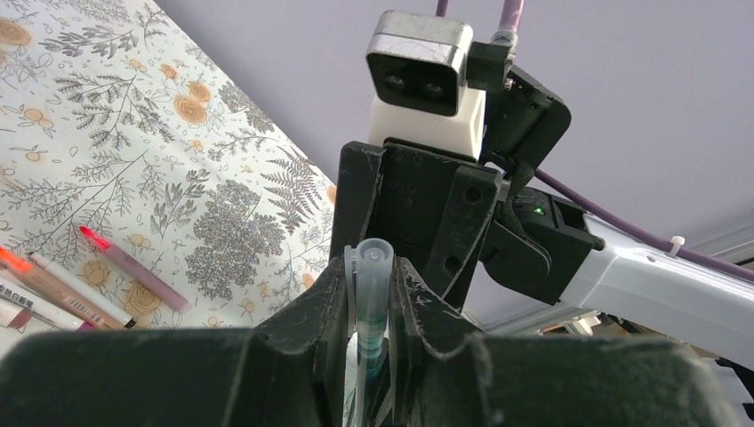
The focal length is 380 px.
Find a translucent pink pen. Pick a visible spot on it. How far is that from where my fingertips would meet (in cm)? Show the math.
Where the fingertips would meet: pixel (373, 265), depth ≈ 14.9 cm
Translucent pink pen: pixel (111, 251), depth ≈ 30.3 cm
Ahead = object depth - fingertip depth = 30.3 - 14.9 = 15.4 cm
Right of the fingertips ≈ -21.2 cm
Down from the fingertips ≈ 0.8 cm
Total distance = sqrt(ahead^2 + right^2 + down^2) = sqrt(15.4^2 + (-21.2)^2 + 0.8^2) = 26.2 cm
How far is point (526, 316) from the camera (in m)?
0.72
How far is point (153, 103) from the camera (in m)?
0.42
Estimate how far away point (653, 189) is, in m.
0.56
